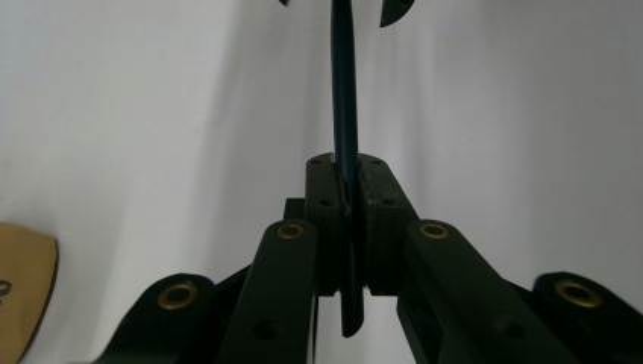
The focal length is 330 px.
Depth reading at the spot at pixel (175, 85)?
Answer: 0.196 m
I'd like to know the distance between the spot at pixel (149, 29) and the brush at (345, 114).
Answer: 0.185 m
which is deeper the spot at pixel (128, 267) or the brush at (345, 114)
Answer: The spot at pixel (128, 267)
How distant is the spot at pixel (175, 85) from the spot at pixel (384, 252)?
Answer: 0.172 m
